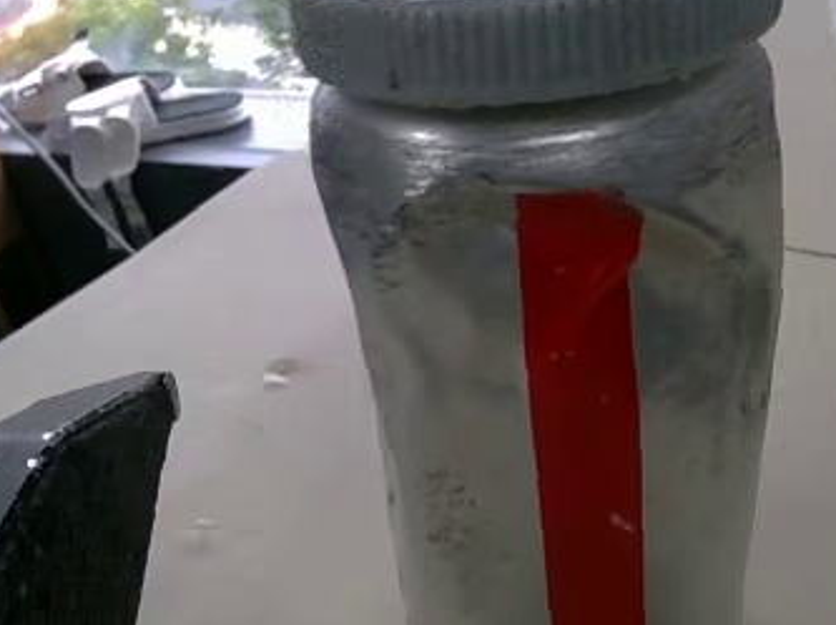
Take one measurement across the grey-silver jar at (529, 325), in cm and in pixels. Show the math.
Physical size ≈ 4.4 cm
Edge pixels: (360, 324), (774, 327)
Size in the image = sqrt((774 - 360)^2 + (327 - 324)^2) = 414 px
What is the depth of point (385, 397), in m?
0.112
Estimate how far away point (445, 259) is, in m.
0.095
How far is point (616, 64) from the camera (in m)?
0.084
